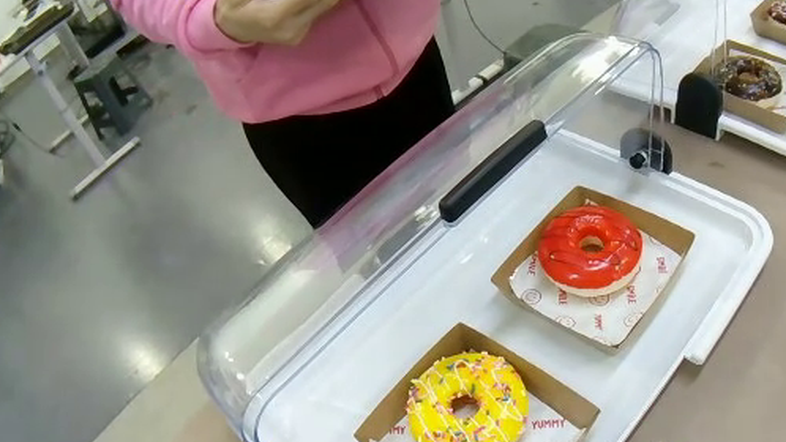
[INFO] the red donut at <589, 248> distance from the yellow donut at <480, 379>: 16.0 cm
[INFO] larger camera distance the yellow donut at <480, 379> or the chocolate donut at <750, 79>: The chocolate donut
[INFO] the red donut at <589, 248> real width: 9.1 cm
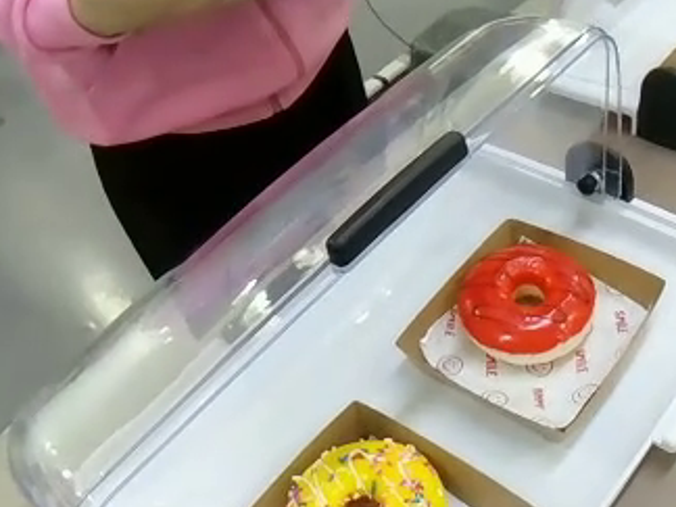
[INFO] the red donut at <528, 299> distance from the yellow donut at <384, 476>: 17.6 cm
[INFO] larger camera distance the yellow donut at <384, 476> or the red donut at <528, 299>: The red donut
